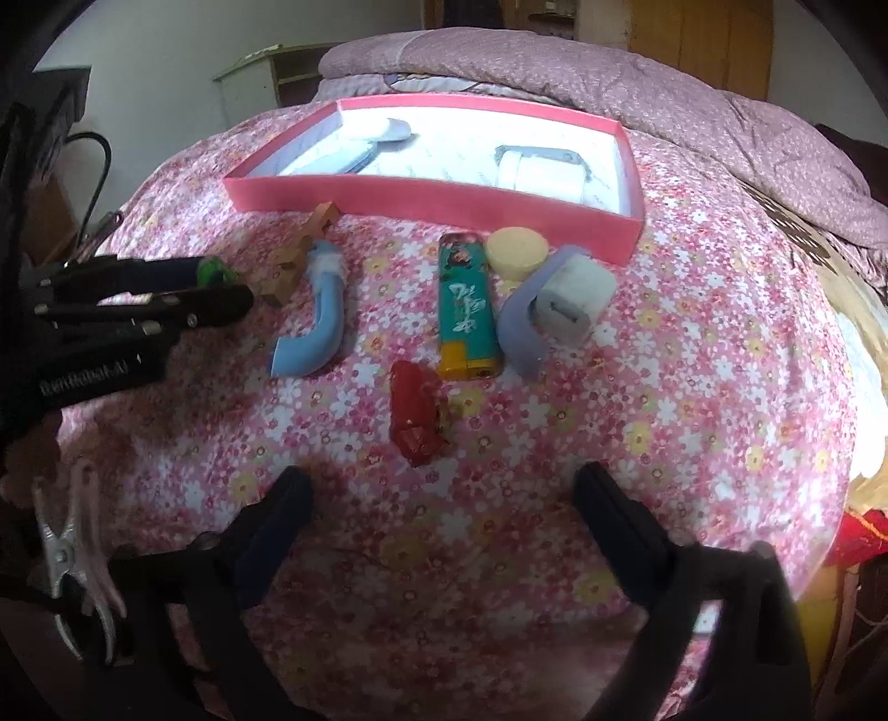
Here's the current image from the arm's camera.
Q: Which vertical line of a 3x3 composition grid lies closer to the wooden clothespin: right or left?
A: left
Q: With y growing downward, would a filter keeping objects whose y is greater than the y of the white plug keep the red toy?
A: yes
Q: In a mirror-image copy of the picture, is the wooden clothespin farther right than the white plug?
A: yes
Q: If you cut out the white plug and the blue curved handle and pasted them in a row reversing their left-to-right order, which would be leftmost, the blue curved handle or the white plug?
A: the white plug
